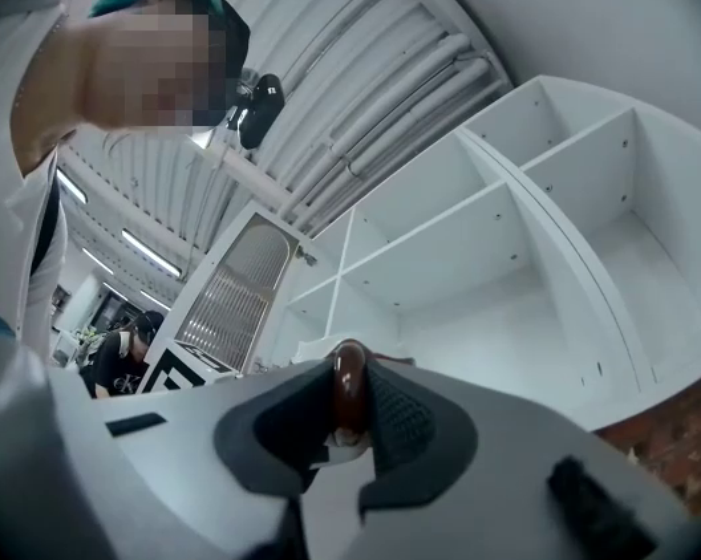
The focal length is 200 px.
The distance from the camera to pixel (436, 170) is 21 in.
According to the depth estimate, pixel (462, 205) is 12 in from the camera.
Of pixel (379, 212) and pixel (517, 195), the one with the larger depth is pixel (379, 212).
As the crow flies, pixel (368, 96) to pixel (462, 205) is 55 in.
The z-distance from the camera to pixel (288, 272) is 28 in.
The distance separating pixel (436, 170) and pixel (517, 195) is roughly 15 in.
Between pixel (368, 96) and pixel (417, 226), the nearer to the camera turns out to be pixel (417, 226).
